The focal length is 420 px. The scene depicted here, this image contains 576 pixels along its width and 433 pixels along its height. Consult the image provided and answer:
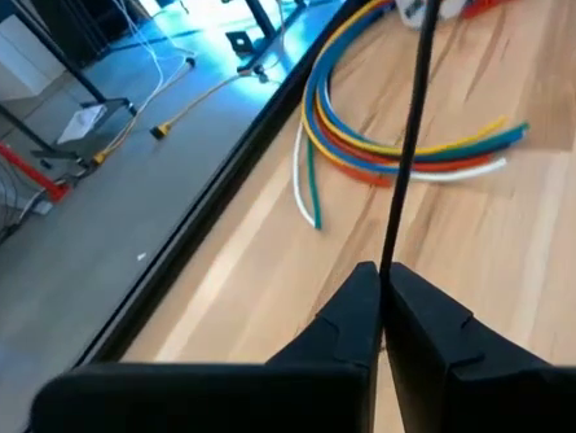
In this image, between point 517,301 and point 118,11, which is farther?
point 118,11

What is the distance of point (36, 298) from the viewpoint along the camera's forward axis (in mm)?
2113

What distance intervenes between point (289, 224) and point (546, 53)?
258 millimetres

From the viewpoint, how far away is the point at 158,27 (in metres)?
4.268

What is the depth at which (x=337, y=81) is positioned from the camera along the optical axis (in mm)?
451

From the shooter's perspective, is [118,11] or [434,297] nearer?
[434,297]

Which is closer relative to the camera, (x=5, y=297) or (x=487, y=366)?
(x=487, y=366)

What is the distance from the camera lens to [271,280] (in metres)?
0.310

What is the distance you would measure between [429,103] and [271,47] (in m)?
2.720

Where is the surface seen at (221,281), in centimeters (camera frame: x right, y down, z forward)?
(-5.0, 5.1, 33.3)

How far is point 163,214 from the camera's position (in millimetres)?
2097

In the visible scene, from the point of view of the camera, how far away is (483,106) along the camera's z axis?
1.052 feet

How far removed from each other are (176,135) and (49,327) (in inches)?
49.25

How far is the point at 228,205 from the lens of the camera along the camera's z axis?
1.297 ft

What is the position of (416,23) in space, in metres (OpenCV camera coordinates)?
(0.139, -0.209, 0.440)

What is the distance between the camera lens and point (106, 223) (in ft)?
7.531

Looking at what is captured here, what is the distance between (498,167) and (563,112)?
66mm
